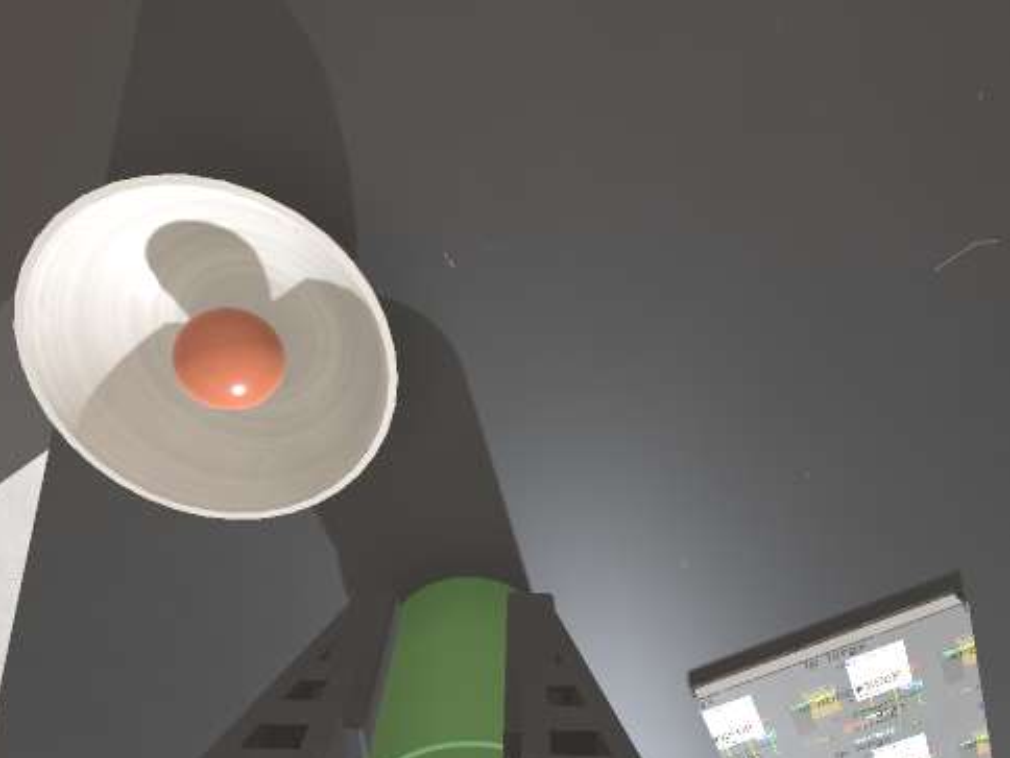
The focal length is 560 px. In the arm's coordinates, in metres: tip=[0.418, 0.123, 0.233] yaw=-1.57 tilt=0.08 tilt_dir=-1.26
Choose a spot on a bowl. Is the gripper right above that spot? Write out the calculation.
Bowl: at (132, 310)
Going straight down, the gripper lands at: (464, 333)
Gap right in the image: about -0.129 m
Gap up in the image: about 0.014 m
Image right, in the arm's axes = (cos(yaw), sin(yaw)) = (cos(-1.57), sin(-1.57)) = (0.001, -1.000)
Image up, in the arm's axes = (-sin(yaw), cos(yaw)) = (1.000, 0.001)
Move = gap right * image right + gap up * image up = -0.129 * (0.001, -1.000) + 0.014 * (1.000, 0.001) = (0.014, 0.129) m
Goal = tip + move = (0.418, 0.123) + (0.014, 0.129) = (0.432, 0.252) m
Length of the move = sqrt(0.014^2 + 0.129^2) = 0.130 m
Lined up (within 0.02 m)? 0.130 >= 0.02, so no
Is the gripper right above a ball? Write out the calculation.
Ball: at (228, 358)
Going straight down, the gripper lands at: (464, 333)
Gap right in the image: about -0.083 m
Gap up in the image: about 0.004 m
Image right, in the arm's axes = (cos(yaw), sin(yaw)) = (cos(-1.57), sin(-1.57)) = (0.001, -1.000)
Image up, in the arm's axes = (-sin(yaw), cos(yaw)) = (1.000, 0.001)
Move = gap right * image right + gap up * image up = -0.083 * (0.001, -1.000) + 0.004 * (1.000, 0.001) = (0.004, 0.083) m
Goal = tip + move = (0.418, 0.123) + (0.004, 0.083) = (0.422, 0.206) m
Length of the move = sqrt(0.004^2 + 0.083^2) = 0.083 m
Lined up (within 0.02 m)? 0.083 >= 0.02, so no
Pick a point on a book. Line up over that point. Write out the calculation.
Book: at (860, 715)
Going straight down, the gripper lands at: (464, 333)
Gap right in the image: about 0.243 m
Gap up in the image: about -0.247 m
Image right, in the arm's axes = (cos(yaw), sin(yaw)) = (cos(-1.57), sin(-1.57)) = (0.001, -1.000)
Image up, in the arm's axes = (-sin(yaw), cos(yaw)) = (1.000, 0.001)
Move = gap right * image right + gap up * image up = 0.243 * (0.001, -1.000) + (-0.247) * (1.000, 0.001) = (-0.247, -0.243) m
Goal = tip + move = (0.418, 0.123) + (-0.247, -0.243) = (0.171, -0.120) m
Length of the move = sqrt((-0.247)^2 + (-0.243)^2) = 0.346 m
Already lined up (within 0.02 m)? 0.346 >= 0.02, so no
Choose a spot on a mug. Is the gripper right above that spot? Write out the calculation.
Mug: at (445, 700)
Going straight down, the gripper lands at: (464, 333)
Gap right in the image: about -0.009 m
Gap up in the image: about -0.136 m
Image right, in the arm's axes = (cos(yaw), sin(yaw)) = (cos(-1.57), sin(-1.57)) = (0.001, -1.000)
Image up, in the arm's axes = (-sin(yaw), cos(yaw)) = (1.000, 0.001)
Move = gap right * image right + gap up * image up = -0.009 * (0.001, -1.000) + (-0.136) * (1.000, 0.001) = (-0.136, 0.009) m
Goal = tip + move = (0.418, 0.123) + (-0.136, 0.009) = (0.282, 0.132) m
Length of the move = sqrt((-0.136)^2 + 0.009^2) = 0.136 m
Lined up (within 0.02 m)? 0.136 >= 0.02, so no
